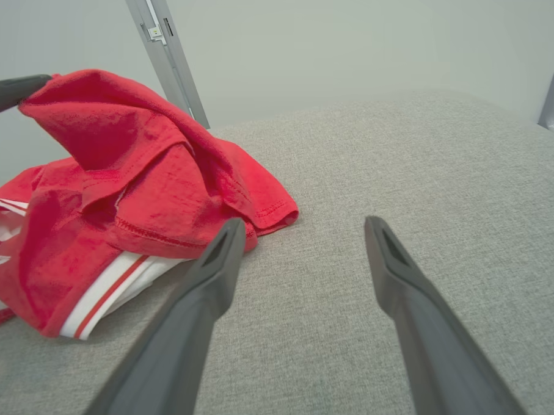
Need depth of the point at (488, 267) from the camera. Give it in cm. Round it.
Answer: 19 cm
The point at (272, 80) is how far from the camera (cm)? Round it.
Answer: 66 cm
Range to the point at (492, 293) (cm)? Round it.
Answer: 17 cm
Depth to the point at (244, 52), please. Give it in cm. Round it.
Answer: 62 cm
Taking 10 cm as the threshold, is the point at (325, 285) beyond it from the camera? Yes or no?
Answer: yes
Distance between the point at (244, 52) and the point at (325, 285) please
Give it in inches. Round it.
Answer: 22 in
